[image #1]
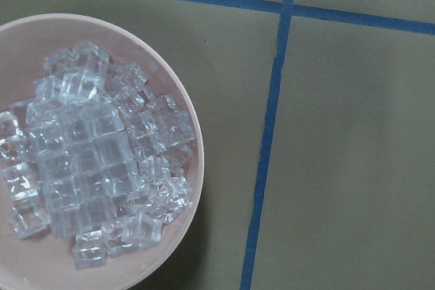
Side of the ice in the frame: left.
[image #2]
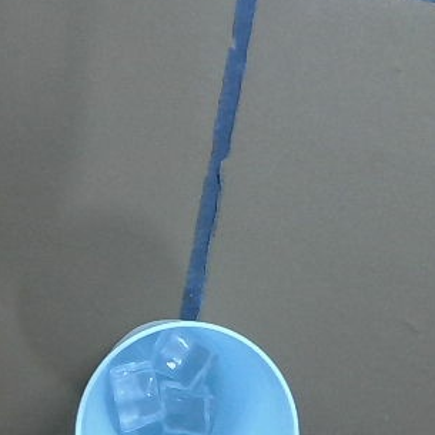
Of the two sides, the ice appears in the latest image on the left.
